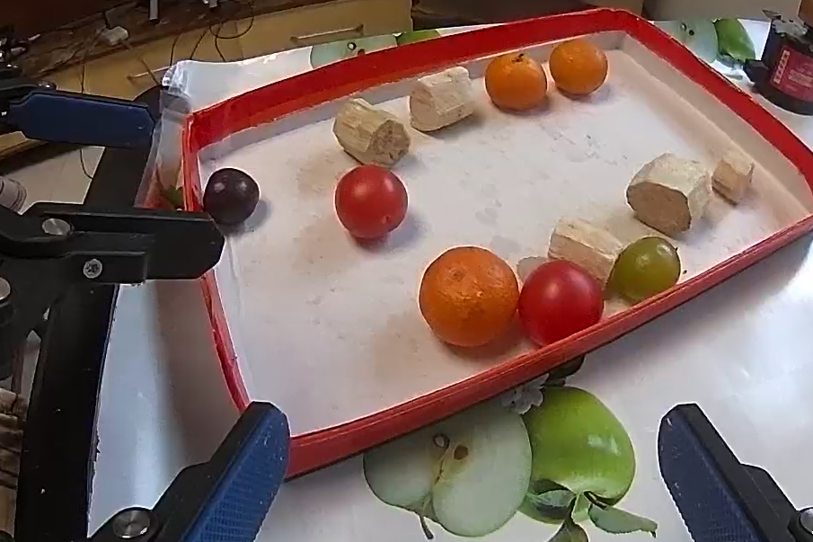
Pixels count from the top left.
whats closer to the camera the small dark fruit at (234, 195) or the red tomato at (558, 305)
the red tomato
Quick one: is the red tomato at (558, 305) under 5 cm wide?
yes
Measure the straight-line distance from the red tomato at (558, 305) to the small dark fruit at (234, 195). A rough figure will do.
approx. 15 cm
